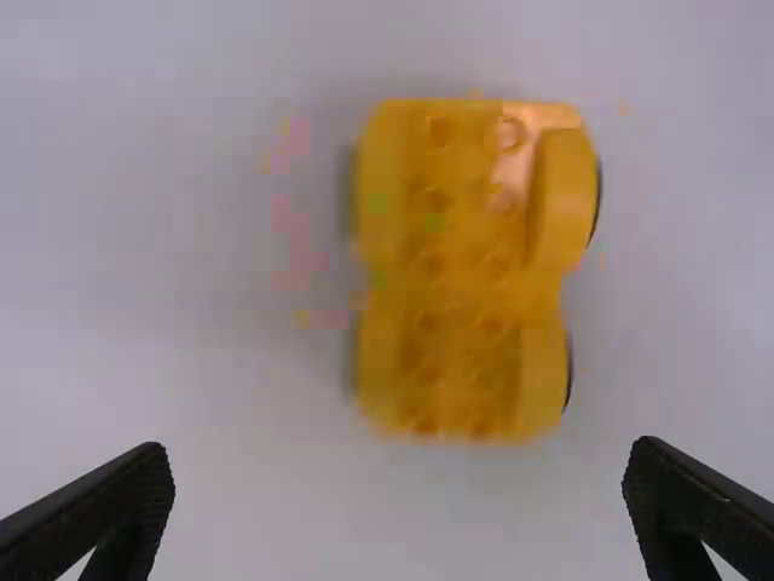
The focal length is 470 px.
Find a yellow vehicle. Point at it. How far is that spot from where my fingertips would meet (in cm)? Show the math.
Where the fingertips would meet: at (399, 466), depth ≈ 9.5 cm
Yellow vehicle: at (460, 279), depth ≈ 11.7 cm
Forward = object depth − fingertip depth = 11.7 − 9.5 = 2.2 cm
Right of the fingertips ≈ 1.5 cm
Down from the fingertips ≈ -3.8 cm
Straight-line distance = √(forward² + right² + down²) = √(2.2² + 1.5² + (-3.8)²) = 4.6 cm
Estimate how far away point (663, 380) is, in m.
0.149
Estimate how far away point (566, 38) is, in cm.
11.8
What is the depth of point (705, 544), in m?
0.072
